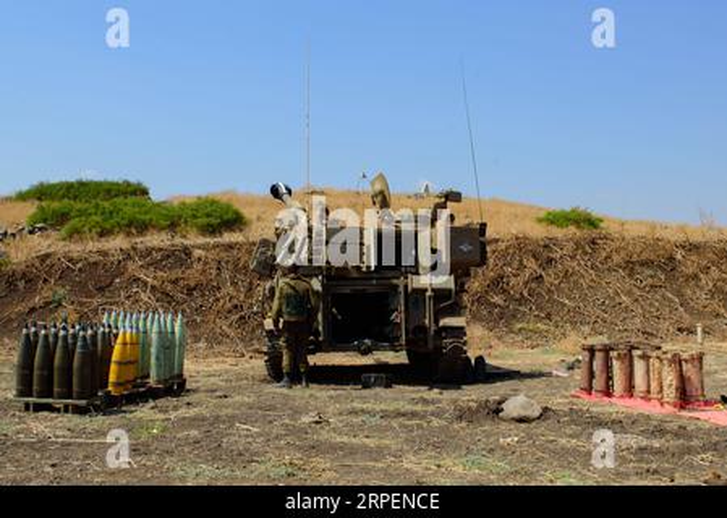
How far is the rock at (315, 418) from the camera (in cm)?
1032.0
